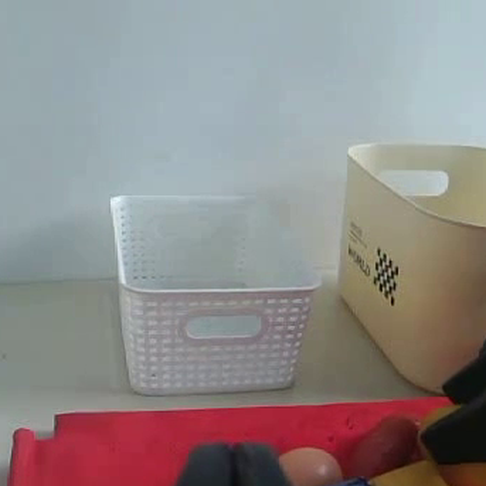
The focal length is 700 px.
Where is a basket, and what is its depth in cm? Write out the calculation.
Pixel: (248, 311)
Edge pixels: (120, 296), (314, 287)
Span in pixels = sqrt((314 - 120)^2 + (296 - 287)^2) = 194 px
Actual span: about 13.6 cm
Depth = focal length * actual span / span in pixels = 700 * 13.6 / 194 = 49.1 cm
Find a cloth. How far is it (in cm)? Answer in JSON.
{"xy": [89, 485], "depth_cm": 41.1}
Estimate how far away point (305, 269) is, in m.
0.55
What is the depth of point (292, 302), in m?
0.49
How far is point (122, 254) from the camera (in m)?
0.60
